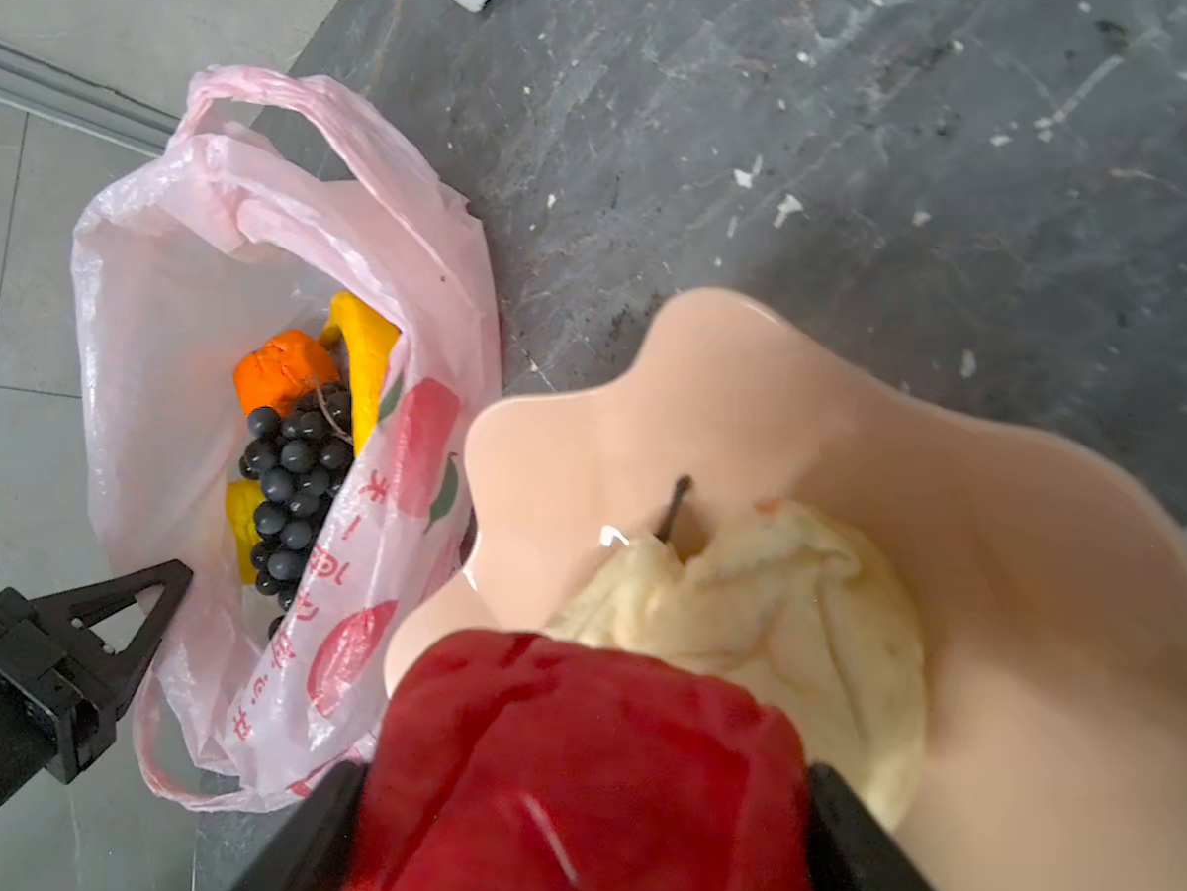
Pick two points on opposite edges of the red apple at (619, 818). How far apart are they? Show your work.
Actual size: about 5.4 cm
Edges: (359, 818), (808, 818)
Apparent size = 808 - 359 = 449 px
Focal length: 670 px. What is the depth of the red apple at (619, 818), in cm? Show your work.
Distance = focal length * actual size / apparent size = 670 * 5.4 / 449 = 8.1 cm
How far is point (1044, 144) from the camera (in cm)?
18.2
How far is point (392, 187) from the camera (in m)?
0.291
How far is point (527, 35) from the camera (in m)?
0.364
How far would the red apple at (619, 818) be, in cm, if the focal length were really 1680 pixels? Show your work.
Distance = focal length * actual size / apparent size = 1680 * 5.4 / 449 = 20.2 cm
